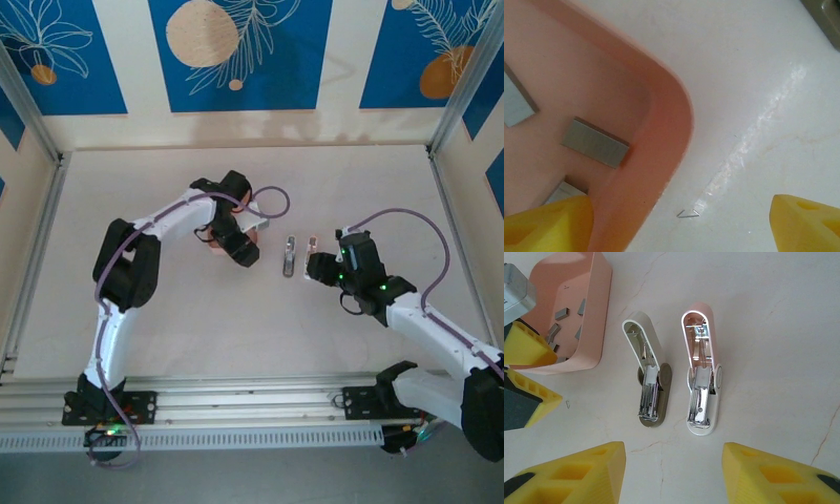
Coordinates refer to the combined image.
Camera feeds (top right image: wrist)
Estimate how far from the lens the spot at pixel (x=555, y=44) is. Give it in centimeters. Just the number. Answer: 10.0
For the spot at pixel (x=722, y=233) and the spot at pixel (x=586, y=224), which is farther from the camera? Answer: spot at pixel (x=722, y=233)
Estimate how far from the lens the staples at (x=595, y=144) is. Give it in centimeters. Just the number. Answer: 10.8
